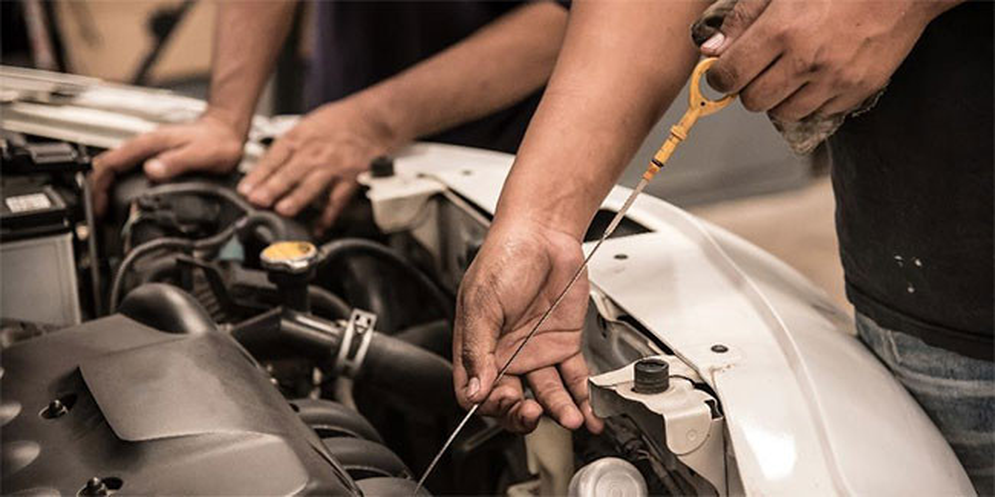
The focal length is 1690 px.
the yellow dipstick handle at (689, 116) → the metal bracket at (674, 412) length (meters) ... 0.23
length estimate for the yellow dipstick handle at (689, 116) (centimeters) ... 10
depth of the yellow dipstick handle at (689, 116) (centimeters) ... 119
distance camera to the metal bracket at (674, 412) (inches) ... 43
